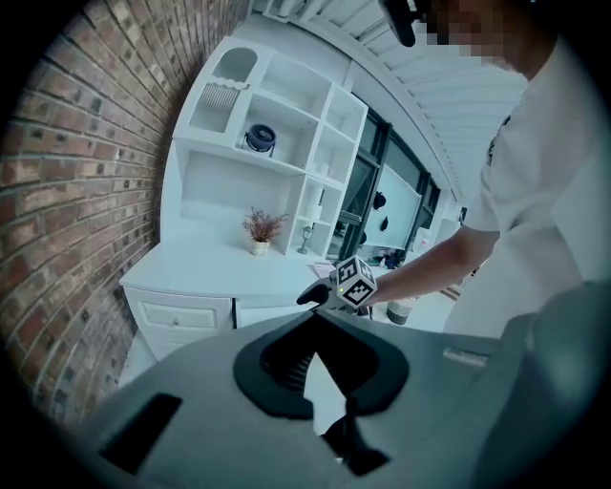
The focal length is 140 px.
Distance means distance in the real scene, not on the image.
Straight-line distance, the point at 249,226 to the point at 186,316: 51 cm.
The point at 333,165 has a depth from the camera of 99 cm.
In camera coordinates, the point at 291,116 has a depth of 68 cm.
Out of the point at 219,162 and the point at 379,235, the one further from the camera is the point at 379,235.
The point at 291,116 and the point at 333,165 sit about 45 cm from each other.
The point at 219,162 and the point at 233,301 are 82 cm apart.
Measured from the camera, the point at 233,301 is 48 cm away.
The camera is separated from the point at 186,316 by 39 cm.
